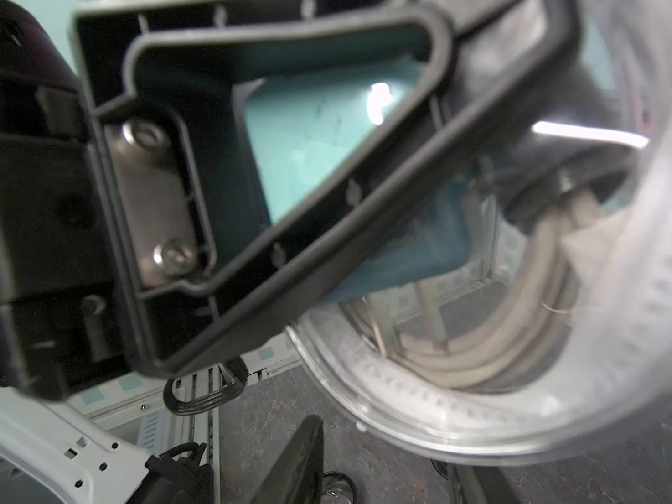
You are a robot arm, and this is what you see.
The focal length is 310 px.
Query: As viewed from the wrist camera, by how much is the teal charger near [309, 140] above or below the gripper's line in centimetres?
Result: up 8.2
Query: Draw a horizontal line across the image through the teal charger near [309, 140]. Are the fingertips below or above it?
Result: below
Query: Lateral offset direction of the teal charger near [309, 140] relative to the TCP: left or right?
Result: left
